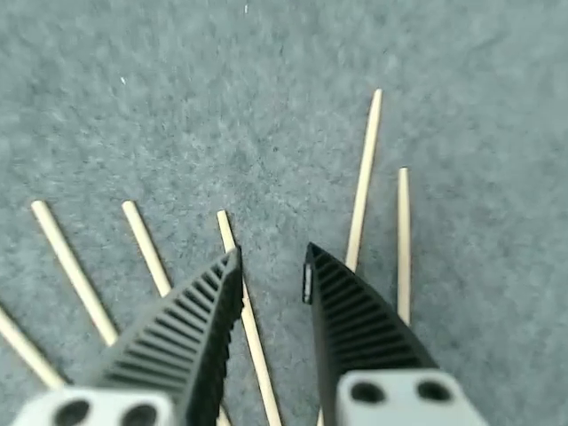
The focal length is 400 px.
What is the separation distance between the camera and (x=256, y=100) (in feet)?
0.708

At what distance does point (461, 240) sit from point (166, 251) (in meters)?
0.158

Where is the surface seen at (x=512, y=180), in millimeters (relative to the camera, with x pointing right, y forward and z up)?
(130, 228, 20)

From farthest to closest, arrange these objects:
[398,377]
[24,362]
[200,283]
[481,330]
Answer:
1. [481,330]
2. [24,362]
3. [200,283]
4. [398,377]

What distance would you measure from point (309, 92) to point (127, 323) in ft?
0.501

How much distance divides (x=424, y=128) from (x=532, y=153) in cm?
6.6

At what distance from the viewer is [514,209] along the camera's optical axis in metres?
0.226

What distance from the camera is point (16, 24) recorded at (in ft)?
0.672

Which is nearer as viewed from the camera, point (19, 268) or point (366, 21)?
point (19, 268)

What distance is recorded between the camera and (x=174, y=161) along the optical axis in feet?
0.683

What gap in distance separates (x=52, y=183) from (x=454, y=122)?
217mm

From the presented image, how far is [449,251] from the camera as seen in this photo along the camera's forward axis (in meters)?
0.218

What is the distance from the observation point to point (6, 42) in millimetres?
204

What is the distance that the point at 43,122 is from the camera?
0.203m

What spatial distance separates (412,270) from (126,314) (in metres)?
0.148

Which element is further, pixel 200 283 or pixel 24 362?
pixel 24 362

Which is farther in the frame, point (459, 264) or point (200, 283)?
point (459, 264)

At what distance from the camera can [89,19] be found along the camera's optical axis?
209mm

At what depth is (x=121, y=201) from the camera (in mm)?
204

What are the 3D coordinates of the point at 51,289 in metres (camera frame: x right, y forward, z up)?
(-0.112, 0.196, -0.036)

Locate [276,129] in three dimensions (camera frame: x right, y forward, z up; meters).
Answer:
(-0.003, 0.215, 0.046)

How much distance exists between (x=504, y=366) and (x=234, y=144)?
185 mm

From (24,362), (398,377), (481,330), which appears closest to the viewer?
(398,377)
